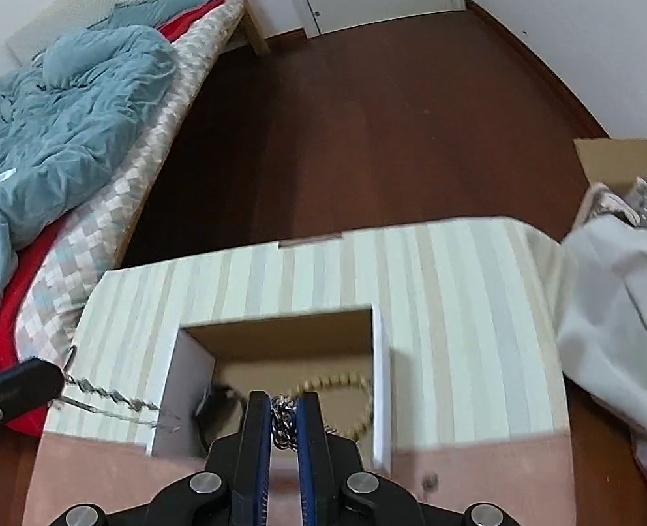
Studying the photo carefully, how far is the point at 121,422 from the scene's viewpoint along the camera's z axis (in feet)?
1.225

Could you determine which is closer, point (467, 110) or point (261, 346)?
point (261, 346)

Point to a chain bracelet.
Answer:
(282, 422)

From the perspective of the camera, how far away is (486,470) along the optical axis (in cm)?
26.4

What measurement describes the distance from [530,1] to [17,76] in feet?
7.846

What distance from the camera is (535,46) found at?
1278 millimetres

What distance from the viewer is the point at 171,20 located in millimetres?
1468

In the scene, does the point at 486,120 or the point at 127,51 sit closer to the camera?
the point at 127,51

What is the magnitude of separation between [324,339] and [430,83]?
141.7cm

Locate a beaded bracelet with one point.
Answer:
[344, 383]

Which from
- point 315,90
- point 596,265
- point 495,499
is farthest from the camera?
point 315,90

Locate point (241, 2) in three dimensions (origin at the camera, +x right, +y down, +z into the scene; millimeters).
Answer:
(-342, -1225, 1569)

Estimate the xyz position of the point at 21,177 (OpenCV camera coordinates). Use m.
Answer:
(-0.506, -0.161, 0.533)

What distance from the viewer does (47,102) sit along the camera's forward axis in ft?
3.528

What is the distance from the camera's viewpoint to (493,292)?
357mm

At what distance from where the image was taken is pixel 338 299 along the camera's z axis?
1.310ft

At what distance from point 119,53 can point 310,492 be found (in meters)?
1.344

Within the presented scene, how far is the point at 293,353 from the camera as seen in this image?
0.362 m

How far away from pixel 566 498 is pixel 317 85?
172.6cm
